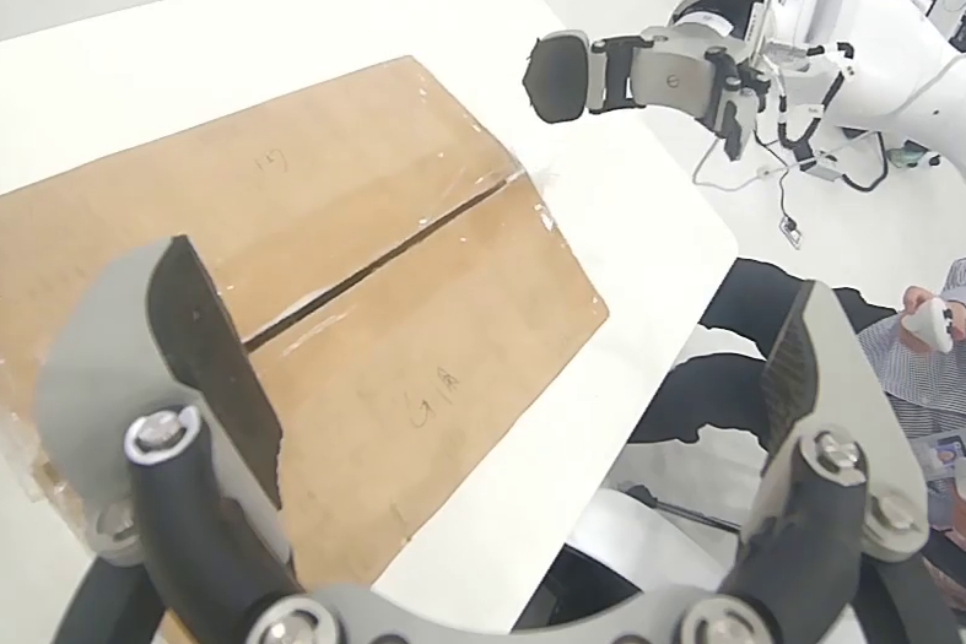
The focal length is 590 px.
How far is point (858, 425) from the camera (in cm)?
9.1
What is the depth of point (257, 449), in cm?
9.7
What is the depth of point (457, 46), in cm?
70.4
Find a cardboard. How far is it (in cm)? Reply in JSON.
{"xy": [366, 172], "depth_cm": 35.6}
